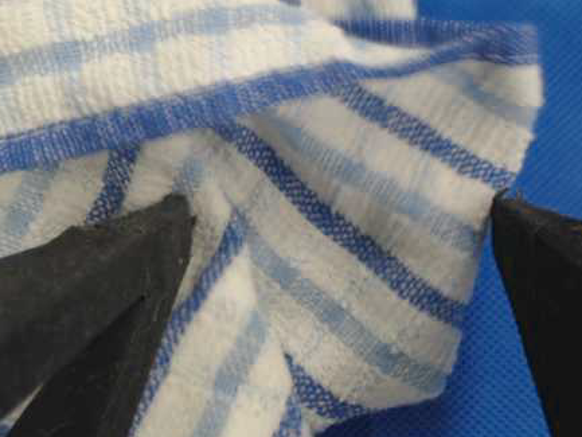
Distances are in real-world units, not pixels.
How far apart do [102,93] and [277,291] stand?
0.165 feet

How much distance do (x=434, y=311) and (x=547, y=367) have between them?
3.0 centimetres

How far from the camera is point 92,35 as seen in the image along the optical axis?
0.488 feet

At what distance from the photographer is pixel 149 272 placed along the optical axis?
14.3 centimetres

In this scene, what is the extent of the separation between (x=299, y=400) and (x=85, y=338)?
57 mm

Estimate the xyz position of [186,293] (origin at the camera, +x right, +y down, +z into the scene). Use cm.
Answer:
(-2.0, 1.4, 16.3)

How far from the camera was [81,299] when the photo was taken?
0.116 m

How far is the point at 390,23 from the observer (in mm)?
169

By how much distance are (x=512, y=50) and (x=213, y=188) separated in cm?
6.2

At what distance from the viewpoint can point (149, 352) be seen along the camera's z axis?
0.482ft

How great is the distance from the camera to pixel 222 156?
16.7cm

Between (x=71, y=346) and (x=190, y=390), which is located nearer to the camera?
(x=71, y=346)

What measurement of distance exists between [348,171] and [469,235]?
1.01 inches

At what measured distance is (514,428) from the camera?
0.565 feet

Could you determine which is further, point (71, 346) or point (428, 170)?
point (428, 170)

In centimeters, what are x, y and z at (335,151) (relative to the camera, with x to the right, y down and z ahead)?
(0.8, -1.3, 16.2)

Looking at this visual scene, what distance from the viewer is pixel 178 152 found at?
0.529 ft

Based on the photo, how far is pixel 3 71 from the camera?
14.9cm

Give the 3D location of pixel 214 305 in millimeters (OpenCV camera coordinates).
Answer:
(-14, 16, 163)

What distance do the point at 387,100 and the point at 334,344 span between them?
4.8cm
